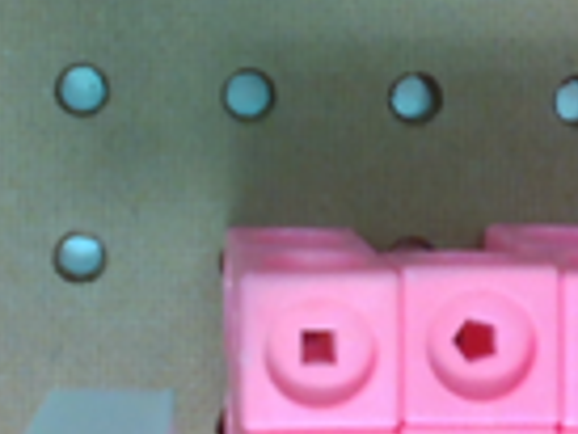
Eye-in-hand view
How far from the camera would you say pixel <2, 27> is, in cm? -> It's roughly 19 cm from the lens.
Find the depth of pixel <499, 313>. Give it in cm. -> 16 cm.
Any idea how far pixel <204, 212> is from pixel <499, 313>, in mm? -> Close to 52 mm.
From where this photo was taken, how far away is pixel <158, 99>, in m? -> 0.19 m from the camera.
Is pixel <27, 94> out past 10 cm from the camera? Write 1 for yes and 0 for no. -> 1
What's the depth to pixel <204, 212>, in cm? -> Around 20 cm.
